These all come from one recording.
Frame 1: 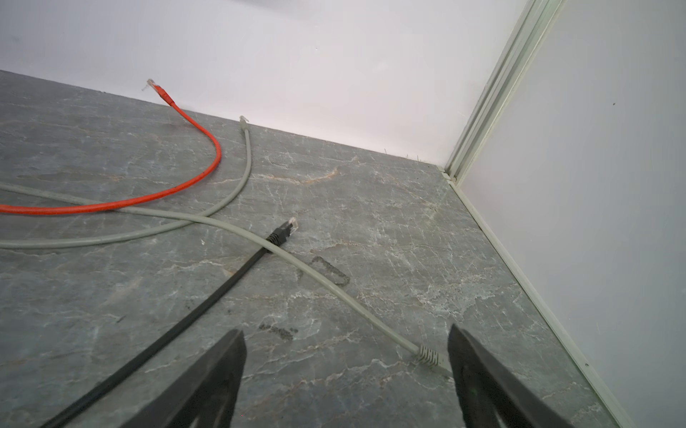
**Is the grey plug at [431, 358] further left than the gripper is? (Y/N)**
N

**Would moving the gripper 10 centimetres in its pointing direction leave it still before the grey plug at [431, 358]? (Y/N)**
N

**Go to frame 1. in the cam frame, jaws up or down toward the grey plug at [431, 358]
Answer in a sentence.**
Nudge it down.

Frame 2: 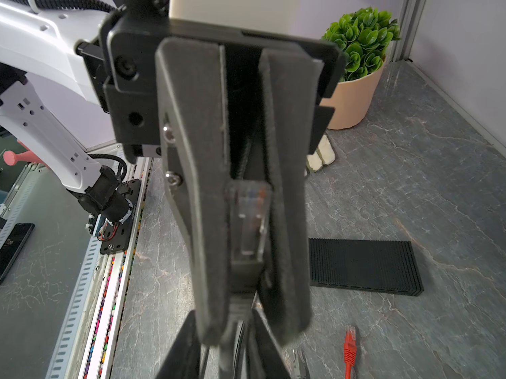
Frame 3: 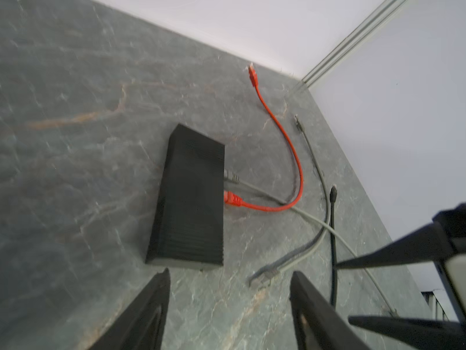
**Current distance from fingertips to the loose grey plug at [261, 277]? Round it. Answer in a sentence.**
I'd put it at 15 centimetres.

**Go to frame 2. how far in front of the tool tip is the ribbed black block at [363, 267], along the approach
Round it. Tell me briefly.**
19 centimetres.

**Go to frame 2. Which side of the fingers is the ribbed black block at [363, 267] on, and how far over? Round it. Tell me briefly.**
For the ribbed black block at [363, 267]: 21 centimetres right.

